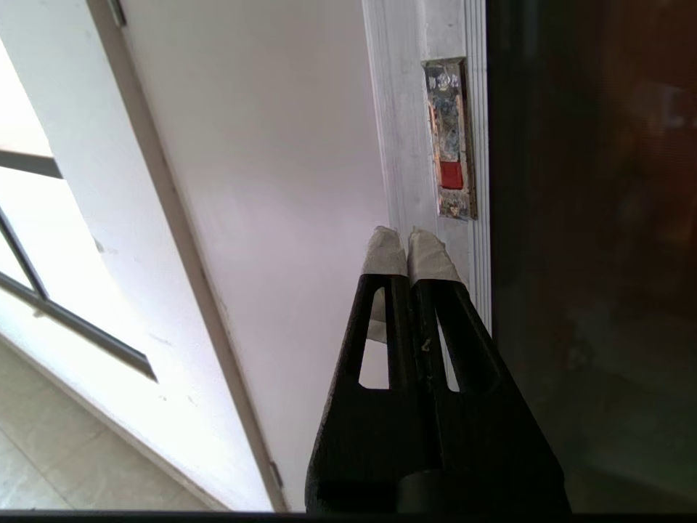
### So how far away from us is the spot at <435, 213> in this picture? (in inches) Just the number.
10.5

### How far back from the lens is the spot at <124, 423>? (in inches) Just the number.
76.7

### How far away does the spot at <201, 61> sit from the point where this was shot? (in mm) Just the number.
672

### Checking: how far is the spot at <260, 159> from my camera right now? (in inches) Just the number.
27.3

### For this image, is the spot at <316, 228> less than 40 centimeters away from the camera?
no

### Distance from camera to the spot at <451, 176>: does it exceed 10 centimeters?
yes

